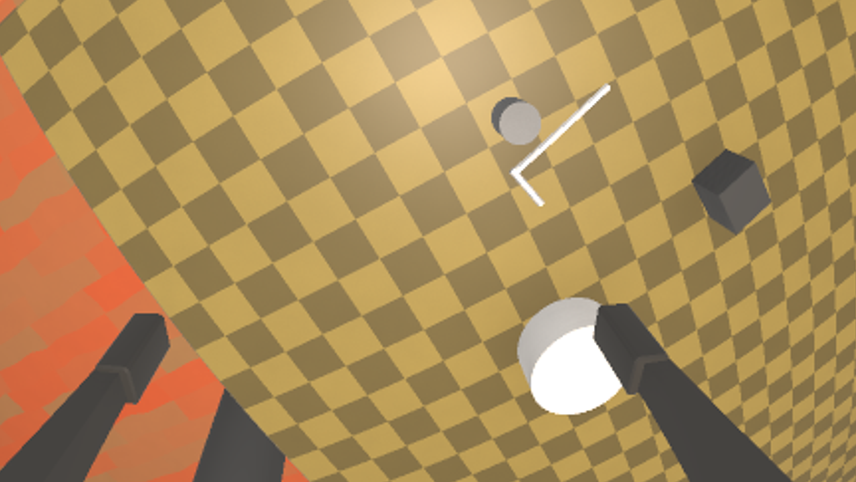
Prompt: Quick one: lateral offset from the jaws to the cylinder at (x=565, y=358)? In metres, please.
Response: 0.08 metres to the right.

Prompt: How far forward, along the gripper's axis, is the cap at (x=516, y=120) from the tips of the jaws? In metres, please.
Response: 0.09 metres.

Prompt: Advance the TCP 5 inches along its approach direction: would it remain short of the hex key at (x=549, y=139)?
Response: No.

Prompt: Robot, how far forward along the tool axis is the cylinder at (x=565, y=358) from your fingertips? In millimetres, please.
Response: 81 millimetres.

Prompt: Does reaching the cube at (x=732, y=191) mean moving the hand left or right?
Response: Right.

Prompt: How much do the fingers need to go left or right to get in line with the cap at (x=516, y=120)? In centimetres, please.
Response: 5 centimetres to the right.

